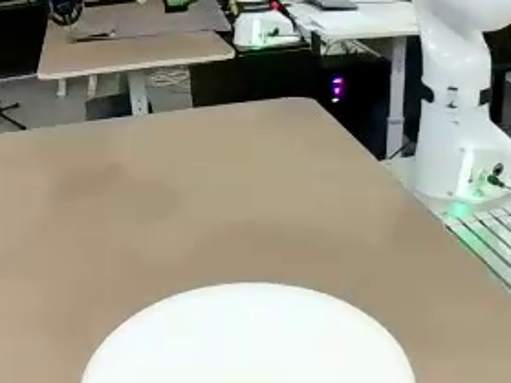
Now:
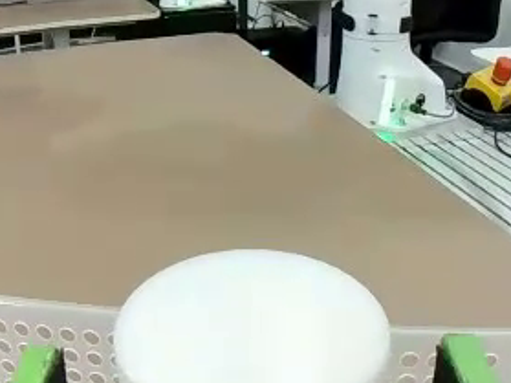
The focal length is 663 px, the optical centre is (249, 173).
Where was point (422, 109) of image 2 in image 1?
[499, 180]
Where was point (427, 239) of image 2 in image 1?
[503, 372]
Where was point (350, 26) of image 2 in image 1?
[430, 97]
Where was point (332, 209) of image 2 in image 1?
[414, 337]
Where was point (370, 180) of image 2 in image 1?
[451, 299]
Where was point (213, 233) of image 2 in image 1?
hidden
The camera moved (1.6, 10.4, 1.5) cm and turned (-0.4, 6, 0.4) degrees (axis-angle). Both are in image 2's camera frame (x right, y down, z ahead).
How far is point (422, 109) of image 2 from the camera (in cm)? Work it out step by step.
In image 1: (499, 180)
Lens distortion: too large to triangulate
Depth by eye ≈ 106.1 cm
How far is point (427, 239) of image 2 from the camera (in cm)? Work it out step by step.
In image 1: (503, 372)
Lens distortion: too large to triangulate
Depth by eye ≈ 49.3 cm
